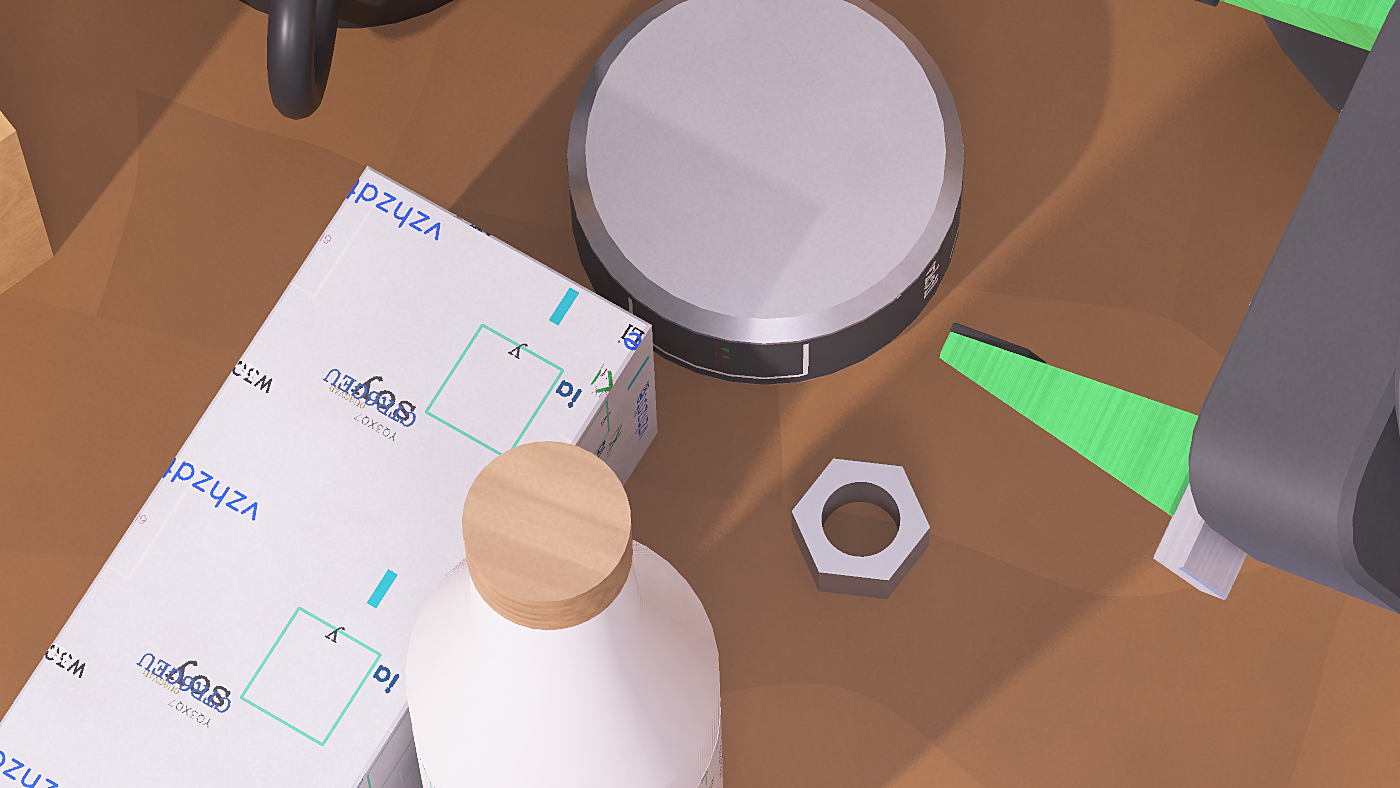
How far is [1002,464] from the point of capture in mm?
1391

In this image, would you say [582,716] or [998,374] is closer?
[998,374]

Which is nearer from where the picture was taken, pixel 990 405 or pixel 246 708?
pixel 246 708

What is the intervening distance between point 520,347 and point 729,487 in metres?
0.082

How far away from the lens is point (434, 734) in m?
1.222

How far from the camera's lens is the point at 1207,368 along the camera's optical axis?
1.397 m

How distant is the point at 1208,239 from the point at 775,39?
0.347ft

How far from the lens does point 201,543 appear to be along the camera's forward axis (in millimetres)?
1313

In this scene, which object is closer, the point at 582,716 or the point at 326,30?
the point at 582,716

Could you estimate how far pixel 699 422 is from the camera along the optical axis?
54.90 inches

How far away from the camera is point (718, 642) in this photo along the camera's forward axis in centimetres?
137.8

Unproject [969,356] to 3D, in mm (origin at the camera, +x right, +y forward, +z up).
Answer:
(44, 1065, 6)

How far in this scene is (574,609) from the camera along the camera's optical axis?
1.146 m

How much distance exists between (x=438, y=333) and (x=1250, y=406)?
34.9 cm

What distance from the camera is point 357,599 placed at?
1.309 meters

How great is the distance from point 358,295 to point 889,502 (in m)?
0.129

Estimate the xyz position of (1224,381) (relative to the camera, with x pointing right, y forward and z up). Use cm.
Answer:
(8.2, 101.2, 0.2)
